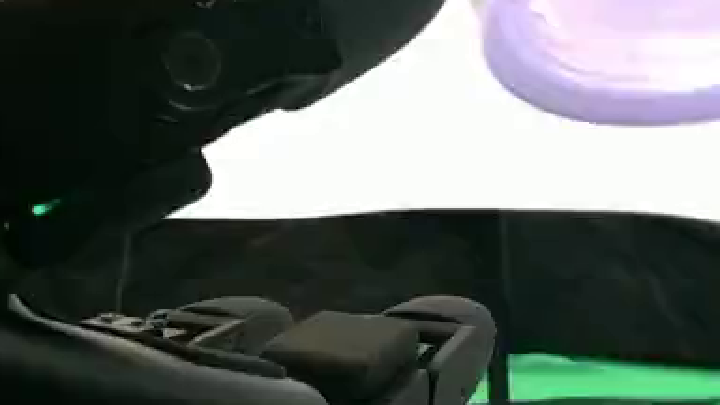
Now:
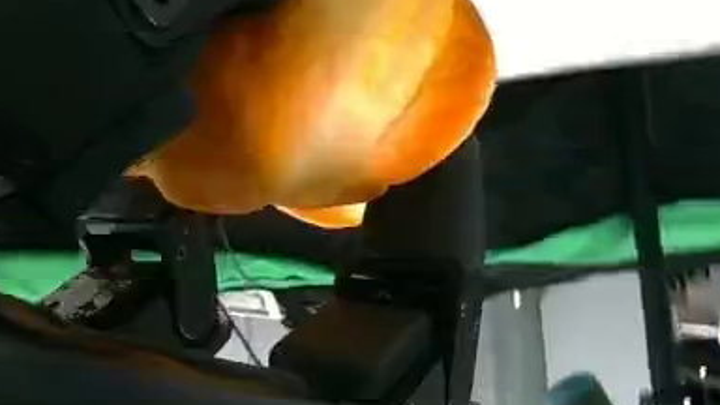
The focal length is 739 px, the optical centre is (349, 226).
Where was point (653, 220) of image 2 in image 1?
[504, 366]
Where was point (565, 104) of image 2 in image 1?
[443, 260]
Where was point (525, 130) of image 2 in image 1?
[408, 278]
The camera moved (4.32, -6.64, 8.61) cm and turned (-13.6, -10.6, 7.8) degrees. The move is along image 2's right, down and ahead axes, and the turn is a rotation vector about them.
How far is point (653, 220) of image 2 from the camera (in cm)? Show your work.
Same point in image 1: (504, 366)
Lens distortion: small
With the camera's turn undone = (504, 366) rotated by (13.6, 10.6, -7.8) degrees = (658, 159)
Shift in y = 159 - 220 = -61 px
Pixels from centre = 159 - 226 = -67 px
Depth = (focal length × move down - pixels from centre × move ahead) / shift = (739 × (-6.64) - (-67) × 8.61) / (-61) = (-4906.96 - (-576.87)) / (-61) = -4330.09 / (-61) = 71.0 cm
